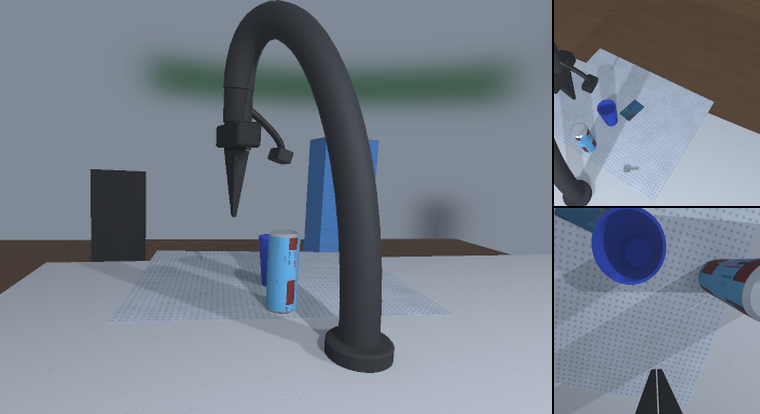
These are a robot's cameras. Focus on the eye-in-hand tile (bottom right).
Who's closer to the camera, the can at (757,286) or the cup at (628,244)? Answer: the can
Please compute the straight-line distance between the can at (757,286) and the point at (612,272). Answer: 0.128 m
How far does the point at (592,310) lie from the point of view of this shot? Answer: 0.260 m
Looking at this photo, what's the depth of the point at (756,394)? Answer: 0.326 m
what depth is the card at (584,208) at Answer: 0.212 m
